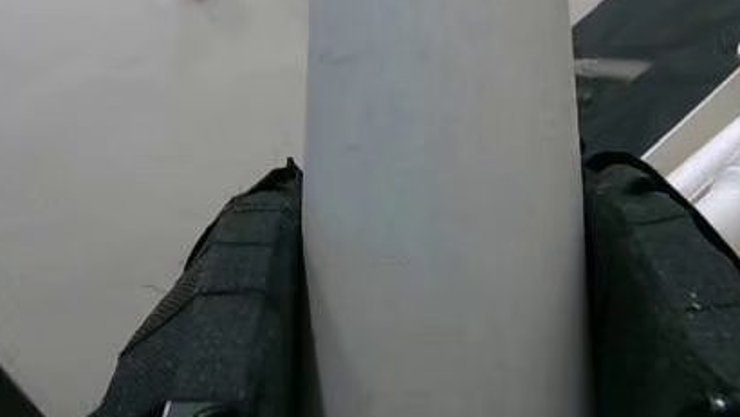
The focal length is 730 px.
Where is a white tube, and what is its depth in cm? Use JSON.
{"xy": [444, 230], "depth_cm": 7.3}
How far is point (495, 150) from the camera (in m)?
0.075
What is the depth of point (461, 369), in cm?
7.1
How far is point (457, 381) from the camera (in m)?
0.071
